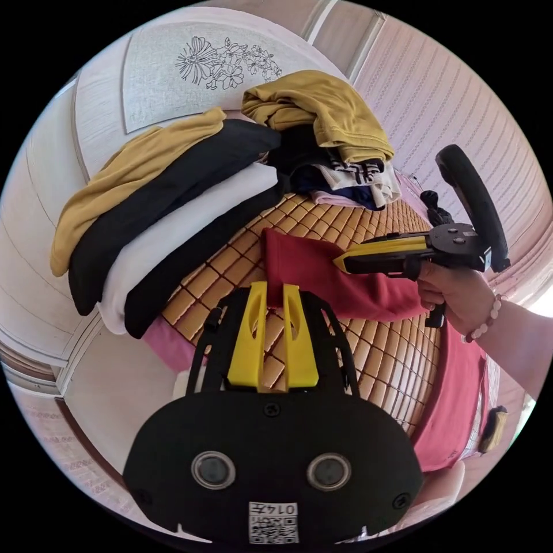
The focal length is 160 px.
Input: What distance separates the surface at 321,399 from the surface at 422,316? Answer in mm. A rough figure will do. Digits only.
Output: 309
Input: Report the point-to-point distance between the surface at 189,319 and the tile mat at pixel 391,357. Answer in mm. A rough figure will do. Digits only.
Output: 257
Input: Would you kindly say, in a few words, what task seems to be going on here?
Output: Folding and stacking clothes
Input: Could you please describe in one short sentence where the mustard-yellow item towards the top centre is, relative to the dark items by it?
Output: The mustard-yellow item is on top of the dark items.
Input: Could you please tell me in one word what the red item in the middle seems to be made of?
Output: Fabric
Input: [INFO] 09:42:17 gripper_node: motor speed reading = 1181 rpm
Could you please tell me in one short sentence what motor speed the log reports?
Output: The log reports a motor speed of 1181 rpm.
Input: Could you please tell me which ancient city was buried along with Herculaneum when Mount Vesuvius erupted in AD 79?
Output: The city of Pompeii
